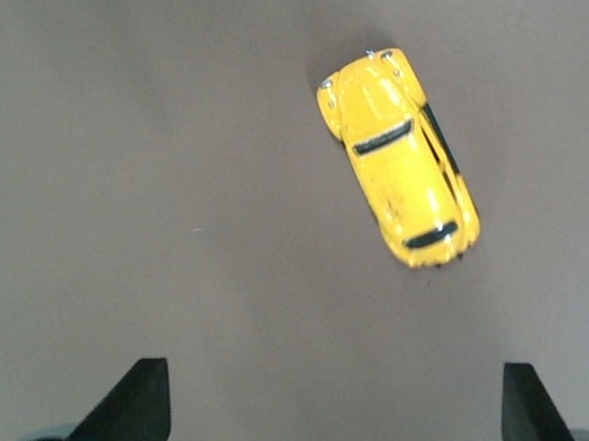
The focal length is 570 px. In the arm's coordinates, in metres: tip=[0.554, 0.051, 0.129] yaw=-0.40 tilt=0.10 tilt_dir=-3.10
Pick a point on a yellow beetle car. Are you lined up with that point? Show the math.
Yellow beetle car: pixel (398, 158)
Going straight down, the gripper lands at: (378, 240)
Offset right in the picture ~ 0.012 m
Offset up in the picture ~ 0.049 m
Picture right, in the arm's axes = (cos(yaw), sin(yaw)) = (cos(-0.40), sin(-0.40)) = (0.921, -0.389)
Picture up, in the arm's axes = (-sin(yaw), cos(yaw)) = (0.389, 0.921)
Move = offset right * picture right + offset up * picture up = 0.012 * (0.921, -0.389) + 0.049 * (0.389, 0.921) = (0.030, 0.040) m
Goal = tip + move = (0.554, 0.051) + (0.030, 0.040) = (0.584, 0.091) m
Distance to move = sqrt(0.030**2 + 0.040**2) = 0.050 m
Lined up (within 0.02 m)? 0.050 >= 0.02, so no
